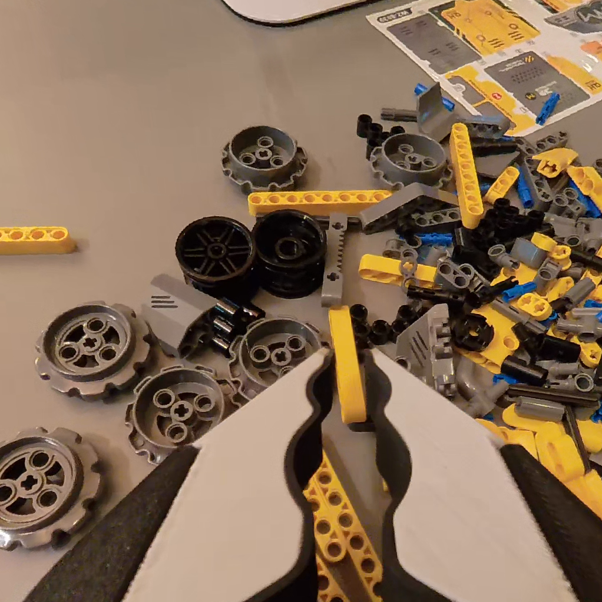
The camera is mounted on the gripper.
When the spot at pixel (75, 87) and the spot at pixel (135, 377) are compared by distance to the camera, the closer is the spot at pixel (135, 377).
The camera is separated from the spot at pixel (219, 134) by 270 mm.
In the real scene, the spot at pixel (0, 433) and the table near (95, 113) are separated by 171 mm, point to point.
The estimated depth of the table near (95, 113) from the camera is 277 mm.
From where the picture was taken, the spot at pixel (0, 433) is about 173 mm away.
